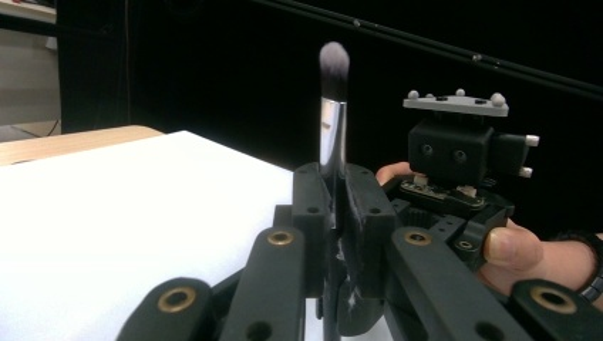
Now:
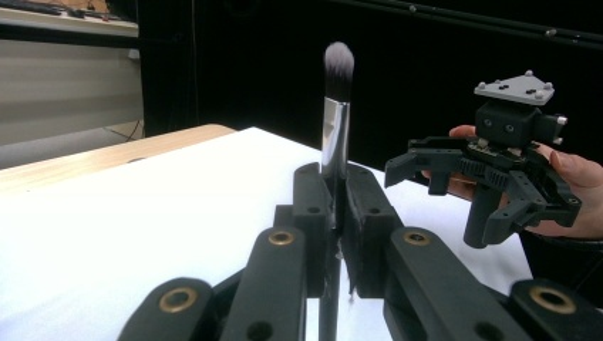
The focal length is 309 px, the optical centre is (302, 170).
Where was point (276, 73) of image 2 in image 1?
[218, 77]
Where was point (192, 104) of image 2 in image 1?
[123, 105]
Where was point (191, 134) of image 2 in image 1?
[107, 135]
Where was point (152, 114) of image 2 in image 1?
[73, 113]
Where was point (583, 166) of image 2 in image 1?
moved
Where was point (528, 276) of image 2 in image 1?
hidden
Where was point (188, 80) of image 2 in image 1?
[118, 78]
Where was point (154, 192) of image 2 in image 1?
[35, 203]
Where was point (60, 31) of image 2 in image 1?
out of view
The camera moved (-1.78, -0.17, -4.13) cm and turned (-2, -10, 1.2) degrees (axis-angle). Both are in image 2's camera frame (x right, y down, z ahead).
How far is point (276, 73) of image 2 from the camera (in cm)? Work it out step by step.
Match in image 1: (218, 77)
Lens distortion: small
With the camera's turn undone = (218, 77) rotated by (2, 10, -1.2) degrees = (271, 69)
Parallax in x = 271 − 276 = -5 px, too small to triangulate
Depth ≈ 135.3 cm
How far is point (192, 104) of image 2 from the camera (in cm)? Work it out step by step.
Match in image 1: (123, 105)
Lens distortion: small
With the camera's turn undone = (123, 105) rotated by (2, 10, -1.2) degrees = (187, 102)
Parallax in x = 187 − 192 = -5 px, too small to triangulate
Depth ≈ 148.0 cm
